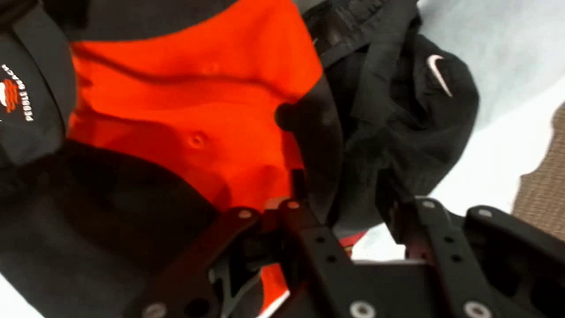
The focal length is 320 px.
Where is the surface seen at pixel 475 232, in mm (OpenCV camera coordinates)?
(70, 27, 118)

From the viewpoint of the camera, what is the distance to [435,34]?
0.25m

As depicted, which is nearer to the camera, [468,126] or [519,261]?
[519,261]

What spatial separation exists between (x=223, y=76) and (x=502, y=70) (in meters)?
0.21

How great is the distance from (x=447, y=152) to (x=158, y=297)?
0.18 metres

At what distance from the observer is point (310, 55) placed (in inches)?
7.19

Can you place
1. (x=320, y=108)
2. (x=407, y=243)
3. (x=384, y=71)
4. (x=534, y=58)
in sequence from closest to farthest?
(x=407, y=243) < (x=320, y=108) < (x=384, y=71) < (x=534, y=58)

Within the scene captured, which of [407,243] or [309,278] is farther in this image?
[407,243]

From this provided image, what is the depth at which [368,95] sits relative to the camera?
0.21 meters

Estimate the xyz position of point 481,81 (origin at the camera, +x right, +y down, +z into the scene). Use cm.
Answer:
(15.5, -6.2, 25.4)

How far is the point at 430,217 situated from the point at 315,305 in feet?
0.20

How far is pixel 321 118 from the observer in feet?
0.61

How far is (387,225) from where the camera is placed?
15.7 cm

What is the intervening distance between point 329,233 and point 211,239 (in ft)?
0.12

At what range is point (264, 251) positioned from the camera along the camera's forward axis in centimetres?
11.8

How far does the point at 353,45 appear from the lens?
221 mm

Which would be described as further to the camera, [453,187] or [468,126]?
[453,187]

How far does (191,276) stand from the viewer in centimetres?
8.8

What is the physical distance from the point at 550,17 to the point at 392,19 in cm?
11.5

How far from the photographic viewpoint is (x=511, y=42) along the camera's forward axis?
24.0 cm

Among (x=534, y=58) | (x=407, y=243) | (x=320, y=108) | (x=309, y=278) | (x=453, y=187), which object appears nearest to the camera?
(x=309, y=278)

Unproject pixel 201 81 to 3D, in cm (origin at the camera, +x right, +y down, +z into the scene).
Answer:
(-5.3, -5.1, 20.8)

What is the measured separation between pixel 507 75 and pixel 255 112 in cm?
19.7
